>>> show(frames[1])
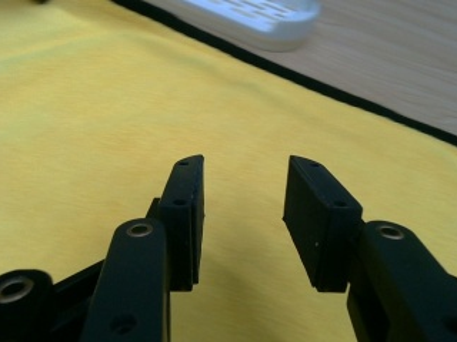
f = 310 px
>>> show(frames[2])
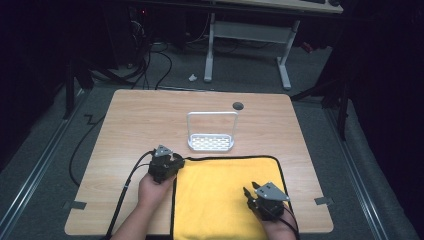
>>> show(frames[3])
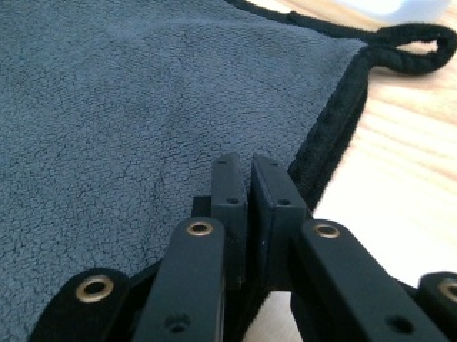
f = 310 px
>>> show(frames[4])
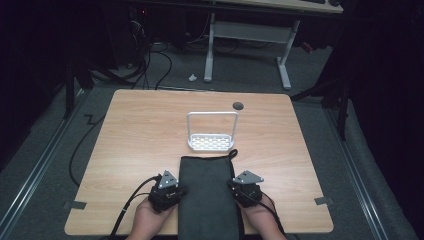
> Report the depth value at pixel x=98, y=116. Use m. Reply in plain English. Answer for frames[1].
The depth of pixel x=98, y=116 is 0.175 meters.
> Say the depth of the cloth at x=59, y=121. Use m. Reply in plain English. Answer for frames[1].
In camera coordinates, the cloth at x=59, y=121 has a depth of 0.168 meters.
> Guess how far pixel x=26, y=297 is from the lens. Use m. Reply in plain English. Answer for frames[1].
Pixel x=26, y=297 lies at roughly 0.052 meters from the camera.
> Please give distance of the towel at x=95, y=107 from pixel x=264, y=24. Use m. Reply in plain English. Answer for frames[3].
The distance of the towel at x=95, y=107 from pixel x=264, y=24 is about 0.090 meters.
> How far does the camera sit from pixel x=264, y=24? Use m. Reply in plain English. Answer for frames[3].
Relative to the camera, pixel x=264, y=24 sits at a depth of 0.150 meters.
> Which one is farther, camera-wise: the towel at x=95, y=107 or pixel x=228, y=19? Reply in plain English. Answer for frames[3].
Ranking the towel at x=95, y=107 and pixel x=228, y=19 by depth, the farther comes out as pixel x=228, y=19.
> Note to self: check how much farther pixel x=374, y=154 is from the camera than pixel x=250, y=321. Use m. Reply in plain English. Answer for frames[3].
The difference in camera distance, pixel x=374, y=154 minus pixel x=250, y=321, is 0.047 meters.
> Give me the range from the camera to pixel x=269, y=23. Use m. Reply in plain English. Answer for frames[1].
Measured from the camera, pixel x=269, y=23 is 0.238 meters away.
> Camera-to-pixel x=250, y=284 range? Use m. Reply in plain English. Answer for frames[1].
The z-distance from the camera to pixel x=250, y=284 is 0.132 meters.
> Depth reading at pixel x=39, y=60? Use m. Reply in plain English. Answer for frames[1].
In camera coordinates, pixel x=39, y=60 has a depth of 0.196 meters.
